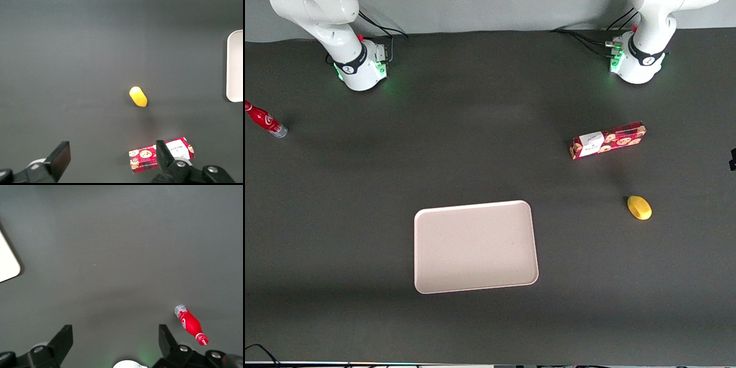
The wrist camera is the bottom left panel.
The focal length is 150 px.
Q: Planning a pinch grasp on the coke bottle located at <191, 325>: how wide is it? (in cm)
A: Around 5.1 centimeters
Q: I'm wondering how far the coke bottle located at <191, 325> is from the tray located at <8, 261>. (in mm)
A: Around 685 millimeters
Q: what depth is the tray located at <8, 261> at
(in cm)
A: Around 54.3 centimeters
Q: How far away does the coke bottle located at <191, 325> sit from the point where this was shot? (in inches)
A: Around 18.2 inches
